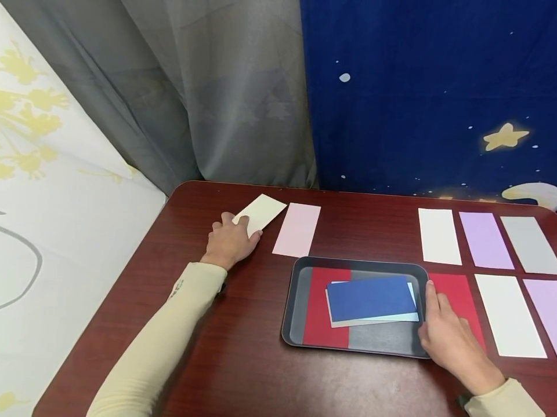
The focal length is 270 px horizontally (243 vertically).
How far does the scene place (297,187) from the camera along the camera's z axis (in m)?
0.742

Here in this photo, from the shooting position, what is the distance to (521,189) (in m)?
0.572

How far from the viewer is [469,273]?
0.522 metres

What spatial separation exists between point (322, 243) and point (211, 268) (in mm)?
249

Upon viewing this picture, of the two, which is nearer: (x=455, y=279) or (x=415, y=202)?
(x=455, y=279)

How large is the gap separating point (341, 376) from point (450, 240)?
386 mm

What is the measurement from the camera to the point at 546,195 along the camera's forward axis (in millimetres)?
561

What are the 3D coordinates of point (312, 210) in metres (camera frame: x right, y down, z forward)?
(0.084, 0.005, 0.684)

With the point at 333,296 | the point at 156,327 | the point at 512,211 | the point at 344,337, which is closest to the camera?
the point at 156,327

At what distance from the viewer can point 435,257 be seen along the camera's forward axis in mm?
550

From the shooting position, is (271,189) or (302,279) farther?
(271,189)

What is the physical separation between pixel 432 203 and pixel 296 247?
0.368 meters

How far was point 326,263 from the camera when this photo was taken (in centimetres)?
57.7

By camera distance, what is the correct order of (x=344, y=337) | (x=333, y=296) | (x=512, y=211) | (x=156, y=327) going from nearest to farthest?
(x=156, y=327), (x=344, y=337), (x=333, y=296), (x=512, y=211)

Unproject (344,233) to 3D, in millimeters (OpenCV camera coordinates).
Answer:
(155, 64, 625)

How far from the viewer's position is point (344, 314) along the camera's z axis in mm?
506

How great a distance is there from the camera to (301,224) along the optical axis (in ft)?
2.161

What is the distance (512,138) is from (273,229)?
54.1cm

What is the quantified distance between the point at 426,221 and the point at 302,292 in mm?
347

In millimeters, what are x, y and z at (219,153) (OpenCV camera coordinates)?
(-141, -149, 693)

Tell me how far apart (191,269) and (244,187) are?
32.7 cm

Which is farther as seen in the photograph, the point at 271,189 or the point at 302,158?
the point at 271,189

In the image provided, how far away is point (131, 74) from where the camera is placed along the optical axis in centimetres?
65.2
